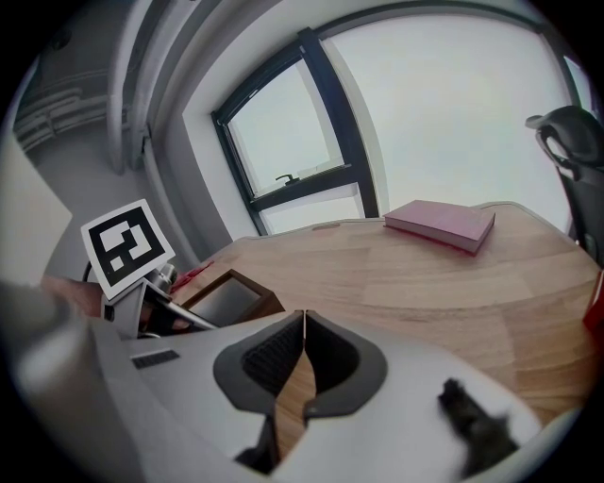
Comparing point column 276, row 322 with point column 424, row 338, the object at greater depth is point column 424, row 338.
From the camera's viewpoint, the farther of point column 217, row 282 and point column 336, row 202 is point column 336, row 202.
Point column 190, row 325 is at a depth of 9.3 cm.
